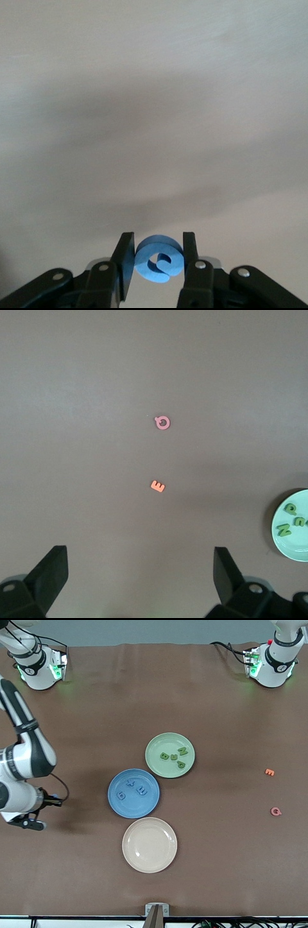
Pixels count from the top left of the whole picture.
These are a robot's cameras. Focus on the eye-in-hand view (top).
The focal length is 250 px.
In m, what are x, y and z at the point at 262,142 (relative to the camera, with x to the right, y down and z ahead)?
(0.090, -0.009, 0.198)

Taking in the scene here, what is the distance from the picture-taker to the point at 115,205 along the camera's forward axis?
0.220m

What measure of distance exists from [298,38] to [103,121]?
0.518 feet

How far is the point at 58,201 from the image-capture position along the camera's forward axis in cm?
22.0

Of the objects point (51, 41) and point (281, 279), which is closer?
point (51, 41)

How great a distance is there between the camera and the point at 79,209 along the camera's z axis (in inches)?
8.76

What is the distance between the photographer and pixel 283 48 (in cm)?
17.5

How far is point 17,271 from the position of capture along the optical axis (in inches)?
9.67

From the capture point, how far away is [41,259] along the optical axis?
0.241 metres

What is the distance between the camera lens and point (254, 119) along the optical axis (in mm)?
192

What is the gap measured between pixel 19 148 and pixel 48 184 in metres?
0.037

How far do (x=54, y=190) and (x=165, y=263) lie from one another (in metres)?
0.117

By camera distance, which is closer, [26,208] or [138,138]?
[138,138]

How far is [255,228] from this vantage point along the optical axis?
8.80 inches

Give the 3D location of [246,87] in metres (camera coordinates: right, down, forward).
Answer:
(0.070, -0.051, 0.185)

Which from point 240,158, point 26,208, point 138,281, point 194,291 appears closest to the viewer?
point 194,291

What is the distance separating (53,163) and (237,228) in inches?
6.76
